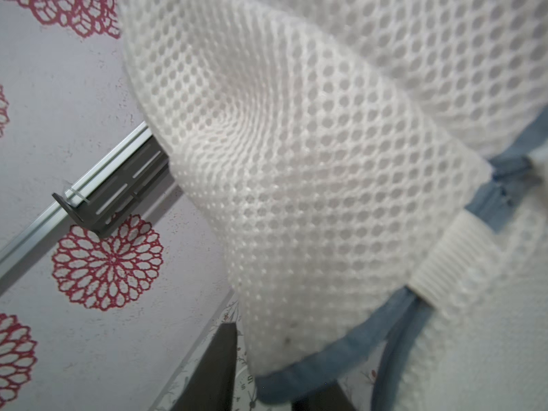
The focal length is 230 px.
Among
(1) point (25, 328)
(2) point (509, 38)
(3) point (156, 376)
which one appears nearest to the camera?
(2) point (509, 38)

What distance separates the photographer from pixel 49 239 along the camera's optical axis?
0.441 meters

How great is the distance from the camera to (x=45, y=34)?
398 mm

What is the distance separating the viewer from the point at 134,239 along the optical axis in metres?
0.528

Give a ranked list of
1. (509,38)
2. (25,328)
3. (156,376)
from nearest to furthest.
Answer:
(509,38) → (25,328) → (156,376)

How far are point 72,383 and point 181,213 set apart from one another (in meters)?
0.408

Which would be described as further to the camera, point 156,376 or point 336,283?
point 156,376

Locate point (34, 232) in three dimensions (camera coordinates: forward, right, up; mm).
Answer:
(418, -452, -47)

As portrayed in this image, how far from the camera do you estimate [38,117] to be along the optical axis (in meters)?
0.406

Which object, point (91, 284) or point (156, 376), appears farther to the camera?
point (156, 376)

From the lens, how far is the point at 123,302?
0.527 metres

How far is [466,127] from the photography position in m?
0.058

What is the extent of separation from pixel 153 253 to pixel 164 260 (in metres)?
0.031

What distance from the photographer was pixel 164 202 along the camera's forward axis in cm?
55.6

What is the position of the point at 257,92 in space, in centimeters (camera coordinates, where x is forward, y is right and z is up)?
(6.5, -0.5, 3.0)

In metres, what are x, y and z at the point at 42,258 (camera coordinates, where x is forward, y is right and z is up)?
(0.438, -0.457, -0.099)

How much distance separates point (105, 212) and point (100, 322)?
0.271 meters

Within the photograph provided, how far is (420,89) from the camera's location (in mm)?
58

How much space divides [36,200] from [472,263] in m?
0.611

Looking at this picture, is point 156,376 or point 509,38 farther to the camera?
point 156,376

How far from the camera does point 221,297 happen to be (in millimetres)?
628

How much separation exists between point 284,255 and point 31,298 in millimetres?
628

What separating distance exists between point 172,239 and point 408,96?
23.71 inches
